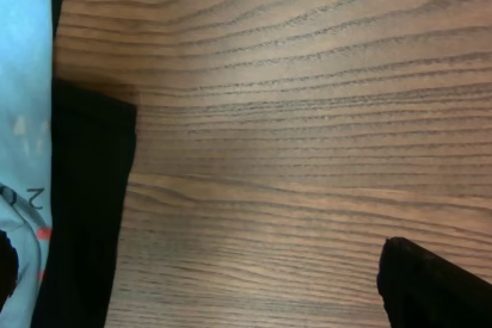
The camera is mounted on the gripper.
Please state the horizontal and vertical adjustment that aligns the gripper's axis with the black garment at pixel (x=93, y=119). Left 5.8 centimetres / down 2.7 centimetres.
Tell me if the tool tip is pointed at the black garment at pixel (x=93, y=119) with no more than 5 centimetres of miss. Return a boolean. false
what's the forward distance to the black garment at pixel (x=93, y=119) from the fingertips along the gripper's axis 12.5 centimetres.
